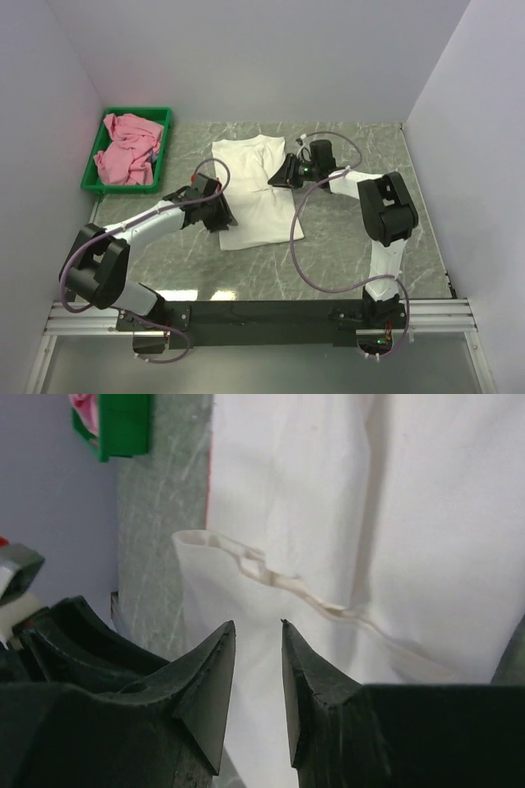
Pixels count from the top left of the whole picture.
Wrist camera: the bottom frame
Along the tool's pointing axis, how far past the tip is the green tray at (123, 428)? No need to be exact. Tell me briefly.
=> 34 cm along the approach axis.
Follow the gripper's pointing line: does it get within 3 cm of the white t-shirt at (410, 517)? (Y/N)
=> N
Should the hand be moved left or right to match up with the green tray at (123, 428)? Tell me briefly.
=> Left, as far as I can tell.
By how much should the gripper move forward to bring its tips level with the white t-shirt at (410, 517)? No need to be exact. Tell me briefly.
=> 4 cm or so.
